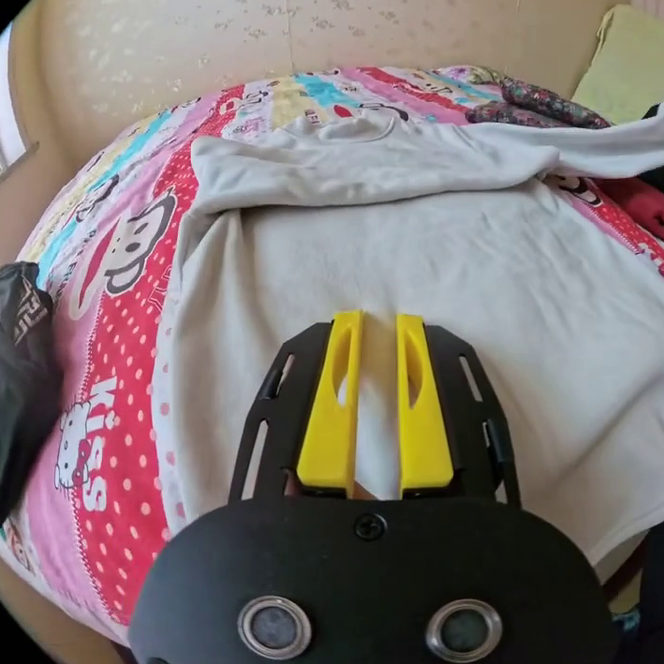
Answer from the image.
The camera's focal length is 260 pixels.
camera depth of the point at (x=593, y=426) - 10 centimetres
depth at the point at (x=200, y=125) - 53 centimetres
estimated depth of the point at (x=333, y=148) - 30 centimetres
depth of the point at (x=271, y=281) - 19 centimetres
